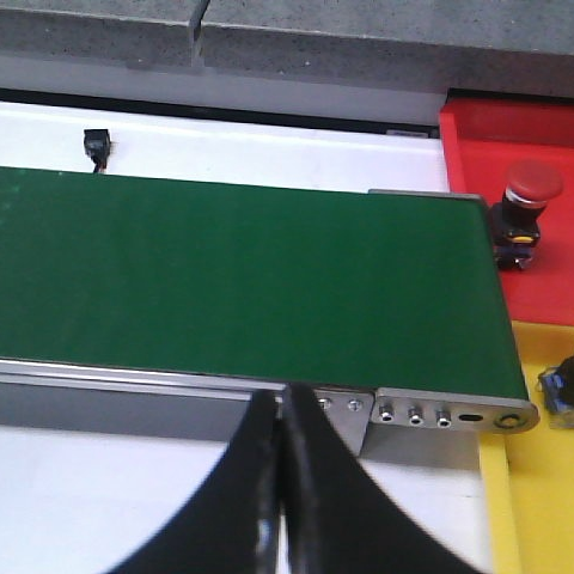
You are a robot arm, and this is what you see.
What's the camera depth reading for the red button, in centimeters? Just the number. 39.3
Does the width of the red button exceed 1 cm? Yes.
